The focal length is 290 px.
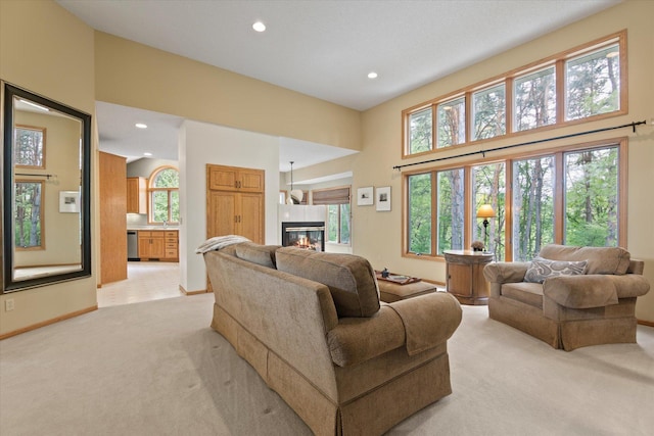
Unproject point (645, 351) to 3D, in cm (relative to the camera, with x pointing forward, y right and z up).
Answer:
(242, 268, -113)

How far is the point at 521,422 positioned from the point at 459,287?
2429 millimetres

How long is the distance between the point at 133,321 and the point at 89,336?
1.44ft

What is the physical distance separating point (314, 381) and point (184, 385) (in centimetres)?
107

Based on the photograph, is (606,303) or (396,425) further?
(606,303)

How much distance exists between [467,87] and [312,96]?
9.05 ft

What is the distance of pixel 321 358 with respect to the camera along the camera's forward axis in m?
1.34

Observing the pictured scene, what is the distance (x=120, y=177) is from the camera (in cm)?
554

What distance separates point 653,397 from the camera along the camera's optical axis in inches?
71.1

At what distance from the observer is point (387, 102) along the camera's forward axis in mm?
5859

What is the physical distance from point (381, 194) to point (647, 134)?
373 centimetres

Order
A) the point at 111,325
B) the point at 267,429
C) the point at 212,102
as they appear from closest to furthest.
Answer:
the point at 267,429 < the point at 111,325 < the point at 212,102

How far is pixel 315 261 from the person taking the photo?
5.04ft

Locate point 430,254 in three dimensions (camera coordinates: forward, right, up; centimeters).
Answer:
(521, 188, -67)

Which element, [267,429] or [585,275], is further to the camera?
[585,275]

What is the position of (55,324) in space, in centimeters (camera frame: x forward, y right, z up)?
(313, -295, -116)

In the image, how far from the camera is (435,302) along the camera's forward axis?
1.67 m

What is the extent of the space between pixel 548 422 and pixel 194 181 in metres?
4.59

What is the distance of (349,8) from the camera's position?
322 centimetres

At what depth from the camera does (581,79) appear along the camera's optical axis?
355cm

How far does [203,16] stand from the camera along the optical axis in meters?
3.34

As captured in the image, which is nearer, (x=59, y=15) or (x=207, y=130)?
(x=59, y=15)

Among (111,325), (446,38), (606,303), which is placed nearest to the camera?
(606,303)
